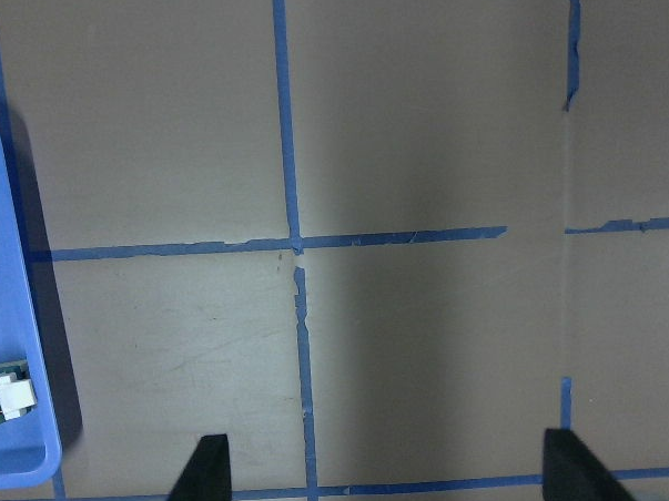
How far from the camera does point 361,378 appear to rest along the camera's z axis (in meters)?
0.473

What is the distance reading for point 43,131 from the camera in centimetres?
44.3

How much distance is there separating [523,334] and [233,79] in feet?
1.113

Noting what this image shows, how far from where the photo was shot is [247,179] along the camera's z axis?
17.61 inches

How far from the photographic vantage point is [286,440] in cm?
48.2

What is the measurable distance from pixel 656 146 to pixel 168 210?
42.7cm

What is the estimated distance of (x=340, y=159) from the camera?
1.458 feet

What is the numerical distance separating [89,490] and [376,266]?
34.9cm

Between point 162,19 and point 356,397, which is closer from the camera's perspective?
point 162,19

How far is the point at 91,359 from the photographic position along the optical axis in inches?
18.59

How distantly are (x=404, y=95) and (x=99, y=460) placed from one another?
437 millimetres

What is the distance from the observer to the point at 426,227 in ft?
1.484

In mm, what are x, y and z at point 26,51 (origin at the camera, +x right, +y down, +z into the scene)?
(-257, -166, 434)

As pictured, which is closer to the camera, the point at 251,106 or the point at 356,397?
the point at 251,106

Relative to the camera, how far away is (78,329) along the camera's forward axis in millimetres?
468

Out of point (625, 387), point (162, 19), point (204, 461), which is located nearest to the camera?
point (204, 461)

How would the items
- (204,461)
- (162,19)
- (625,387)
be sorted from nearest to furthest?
(204,461) < (162,19) < (625,387)

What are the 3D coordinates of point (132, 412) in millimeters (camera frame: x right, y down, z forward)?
(-188, 151, 479)

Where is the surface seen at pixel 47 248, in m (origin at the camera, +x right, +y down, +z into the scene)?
(-0.253, -0.001, 0.458)

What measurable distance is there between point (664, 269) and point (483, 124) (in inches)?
8.30

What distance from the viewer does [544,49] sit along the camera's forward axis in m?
0.430

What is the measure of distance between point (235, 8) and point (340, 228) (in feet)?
0.661
